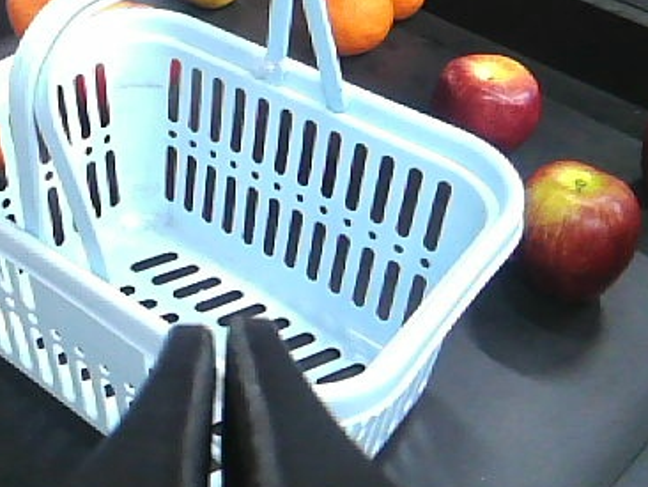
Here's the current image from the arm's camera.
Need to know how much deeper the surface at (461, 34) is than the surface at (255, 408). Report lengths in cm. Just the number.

74.3

